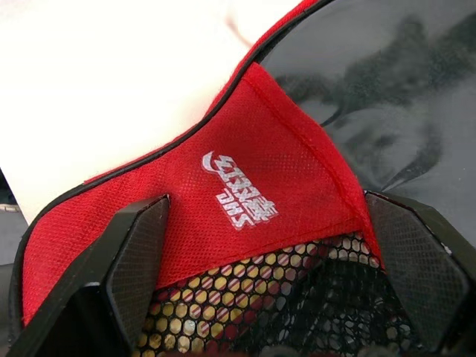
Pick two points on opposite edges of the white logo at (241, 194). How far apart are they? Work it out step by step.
True span ≈ 2.9 cm
Edge pixels: (218, 155), (258, 223)
Span in pixels = √((258 - 218)² + (223 - 155)²) = 79 px
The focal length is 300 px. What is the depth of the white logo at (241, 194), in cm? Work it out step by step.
Distance = focal length · true span / span in pixels = 300 · 2.9 / 79 = 11.0 cm
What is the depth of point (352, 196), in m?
0.10
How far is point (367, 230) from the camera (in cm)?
9.7
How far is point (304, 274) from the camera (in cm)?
9.7
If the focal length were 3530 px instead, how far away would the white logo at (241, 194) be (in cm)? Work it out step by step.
Distance = focal length · true span / span in pixels = 3530 · 2.9 / 79 = 129.6 cm
